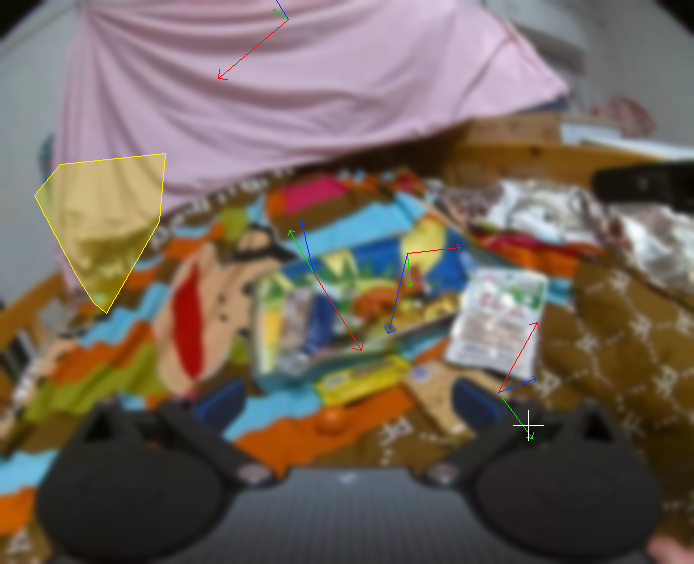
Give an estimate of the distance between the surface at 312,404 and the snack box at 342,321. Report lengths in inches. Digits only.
4.3
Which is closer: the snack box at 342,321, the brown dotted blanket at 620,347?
brown dotted blanket
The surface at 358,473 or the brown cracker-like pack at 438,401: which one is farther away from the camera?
brown cracker-like pack at 438,401
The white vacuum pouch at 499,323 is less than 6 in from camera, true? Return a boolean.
False
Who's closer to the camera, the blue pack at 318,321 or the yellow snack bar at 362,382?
yellow snack bar
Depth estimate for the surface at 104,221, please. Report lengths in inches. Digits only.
26.2
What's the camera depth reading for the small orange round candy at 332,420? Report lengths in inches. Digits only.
11.7
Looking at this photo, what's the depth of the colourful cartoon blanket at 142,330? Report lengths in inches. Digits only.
16.0
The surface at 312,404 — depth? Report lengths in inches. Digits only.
13.6
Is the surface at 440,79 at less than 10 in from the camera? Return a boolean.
False
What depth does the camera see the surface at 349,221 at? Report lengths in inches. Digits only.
25.8
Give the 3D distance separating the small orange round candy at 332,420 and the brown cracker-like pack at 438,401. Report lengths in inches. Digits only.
4.0
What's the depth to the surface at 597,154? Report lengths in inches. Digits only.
15.9
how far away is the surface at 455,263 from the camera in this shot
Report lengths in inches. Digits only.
20.1
